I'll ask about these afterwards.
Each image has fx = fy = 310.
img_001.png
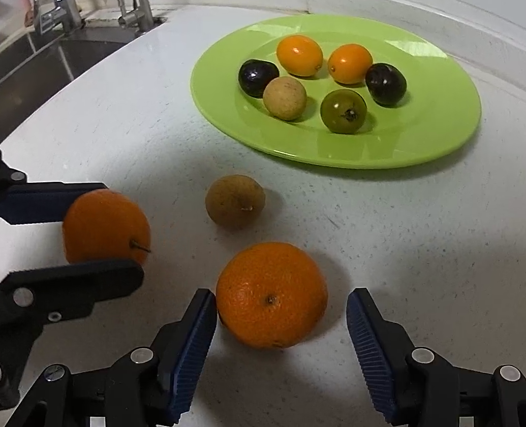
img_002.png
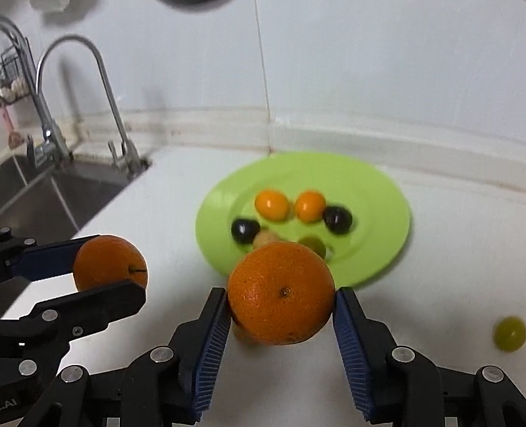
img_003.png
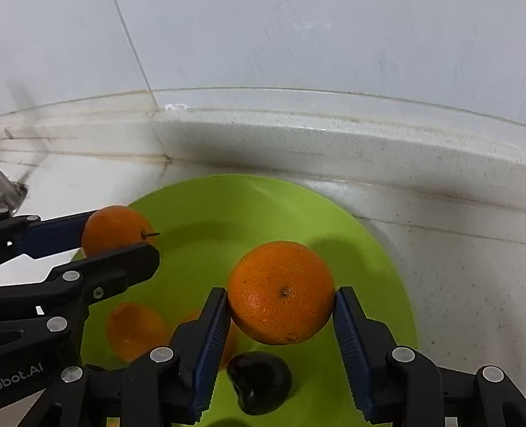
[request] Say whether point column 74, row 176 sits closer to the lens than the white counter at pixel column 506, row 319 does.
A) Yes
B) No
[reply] B
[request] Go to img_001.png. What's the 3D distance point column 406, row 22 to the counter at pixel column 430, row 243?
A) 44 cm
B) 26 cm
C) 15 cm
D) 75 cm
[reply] B
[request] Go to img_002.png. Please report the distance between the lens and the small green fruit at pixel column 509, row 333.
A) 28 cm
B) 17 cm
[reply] B
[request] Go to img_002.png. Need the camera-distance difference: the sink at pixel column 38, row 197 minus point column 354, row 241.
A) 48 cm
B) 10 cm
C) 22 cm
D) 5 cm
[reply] C
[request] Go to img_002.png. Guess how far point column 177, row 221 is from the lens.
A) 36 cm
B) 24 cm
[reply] A
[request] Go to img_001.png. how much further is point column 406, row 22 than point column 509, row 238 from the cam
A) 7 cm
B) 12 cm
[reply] B
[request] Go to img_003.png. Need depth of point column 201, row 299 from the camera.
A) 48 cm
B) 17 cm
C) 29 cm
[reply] B
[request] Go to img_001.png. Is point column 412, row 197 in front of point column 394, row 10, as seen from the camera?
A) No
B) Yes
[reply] B
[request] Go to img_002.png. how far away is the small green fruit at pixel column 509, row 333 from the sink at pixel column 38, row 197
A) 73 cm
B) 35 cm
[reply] A
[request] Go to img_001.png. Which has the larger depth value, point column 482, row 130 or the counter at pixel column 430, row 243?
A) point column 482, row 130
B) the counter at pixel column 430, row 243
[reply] A
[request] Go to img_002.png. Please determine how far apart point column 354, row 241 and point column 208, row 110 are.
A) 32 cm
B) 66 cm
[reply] A
